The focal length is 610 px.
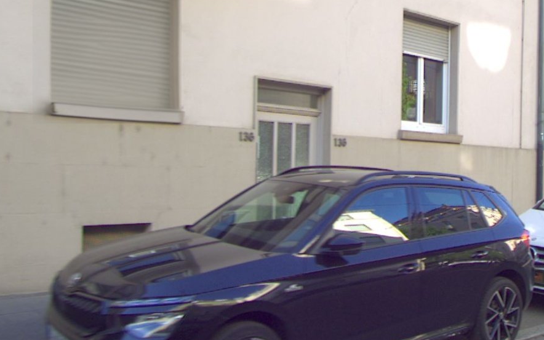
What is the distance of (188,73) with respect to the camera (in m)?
7.80

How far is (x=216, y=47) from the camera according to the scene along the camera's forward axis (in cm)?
802

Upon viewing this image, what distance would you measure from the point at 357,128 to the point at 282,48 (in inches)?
68.8

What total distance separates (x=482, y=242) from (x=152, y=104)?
4494 mm

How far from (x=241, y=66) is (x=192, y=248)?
4524mm

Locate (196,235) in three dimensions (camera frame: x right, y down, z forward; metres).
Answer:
(-0.53, 0.45, 4.49)

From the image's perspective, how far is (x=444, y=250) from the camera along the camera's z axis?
473cm

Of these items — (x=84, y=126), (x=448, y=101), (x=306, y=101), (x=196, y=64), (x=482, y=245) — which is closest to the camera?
(x=482, y=245)

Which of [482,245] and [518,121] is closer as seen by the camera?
[482,245]

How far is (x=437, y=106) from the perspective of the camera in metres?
11.2

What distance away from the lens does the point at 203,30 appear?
791 centimetres

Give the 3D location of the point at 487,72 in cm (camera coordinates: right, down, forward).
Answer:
(408, -179, 1120)

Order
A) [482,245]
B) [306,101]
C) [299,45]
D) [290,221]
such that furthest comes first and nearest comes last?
1. [306,101]
2. [299,45]
3. [482,245]
4. [290,221]

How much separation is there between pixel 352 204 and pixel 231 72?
13.6 feet

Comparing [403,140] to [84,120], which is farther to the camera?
[403,140]

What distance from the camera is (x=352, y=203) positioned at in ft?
14.0

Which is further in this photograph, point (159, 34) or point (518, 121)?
point (518, 121)

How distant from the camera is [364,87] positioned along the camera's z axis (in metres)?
9.44

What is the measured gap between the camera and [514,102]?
11.7m

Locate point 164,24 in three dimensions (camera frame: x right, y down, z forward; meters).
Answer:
(-1.32, -1.75, 7.86)

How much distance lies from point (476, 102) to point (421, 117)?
1.08m

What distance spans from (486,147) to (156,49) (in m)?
6.47

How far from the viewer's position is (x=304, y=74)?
8.80 meters
